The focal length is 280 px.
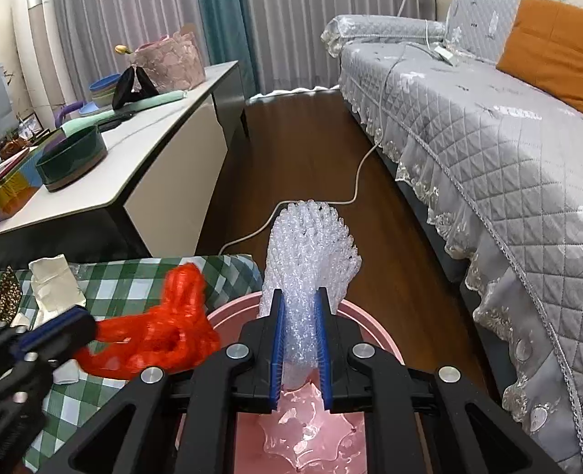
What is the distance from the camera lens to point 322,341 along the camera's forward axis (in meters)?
0.09

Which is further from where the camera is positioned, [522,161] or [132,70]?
[132,70]

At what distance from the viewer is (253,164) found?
114.5cm

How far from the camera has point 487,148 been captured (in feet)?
1.09

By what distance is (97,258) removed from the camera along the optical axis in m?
0.34

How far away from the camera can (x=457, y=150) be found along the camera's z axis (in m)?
0.41

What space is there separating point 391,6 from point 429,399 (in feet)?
7.55

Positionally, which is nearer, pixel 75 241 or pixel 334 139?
pixel 75 241

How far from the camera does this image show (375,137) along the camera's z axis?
2.902 ft

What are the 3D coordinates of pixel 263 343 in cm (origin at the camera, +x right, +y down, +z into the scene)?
(-0.9, 3.4, 8.4)

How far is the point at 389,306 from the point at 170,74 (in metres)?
0.85

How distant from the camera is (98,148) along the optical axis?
377 mm

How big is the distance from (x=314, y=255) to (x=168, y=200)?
0.39 metres

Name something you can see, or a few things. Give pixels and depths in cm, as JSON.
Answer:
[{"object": "pink bin", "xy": [371, 328], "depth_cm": 28.1}]

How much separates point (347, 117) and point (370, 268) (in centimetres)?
107.2

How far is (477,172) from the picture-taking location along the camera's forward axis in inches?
14.47

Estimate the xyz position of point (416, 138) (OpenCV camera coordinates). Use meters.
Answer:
(0.290, -0.230, 0.579)

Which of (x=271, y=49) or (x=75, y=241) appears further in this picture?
(x=271, y=49)
